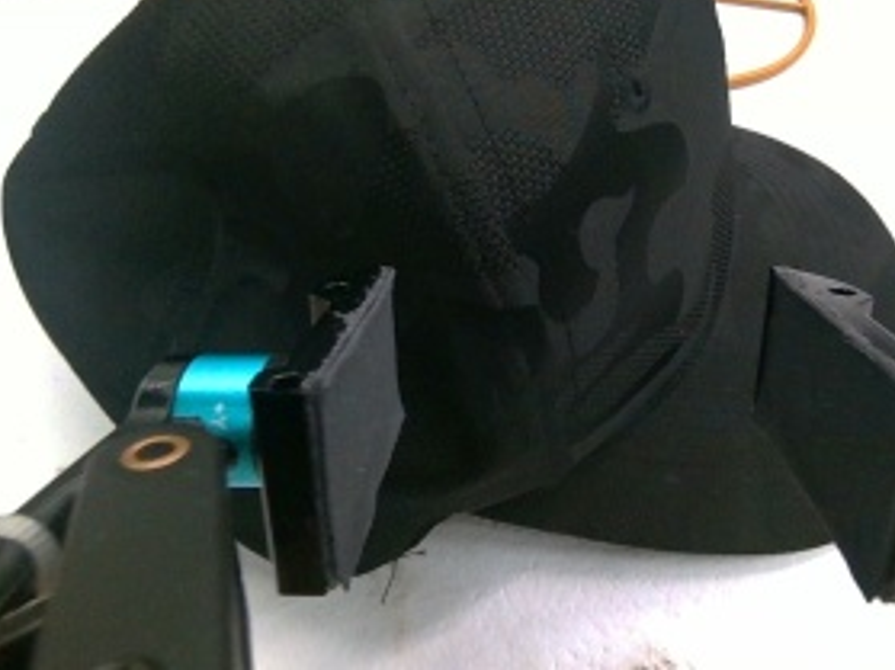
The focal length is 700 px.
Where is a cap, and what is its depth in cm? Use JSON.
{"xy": [405, 84], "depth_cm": 13.0}
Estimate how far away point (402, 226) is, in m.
0.136
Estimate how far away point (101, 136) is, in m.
0.144
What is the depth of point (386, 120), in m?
0.130
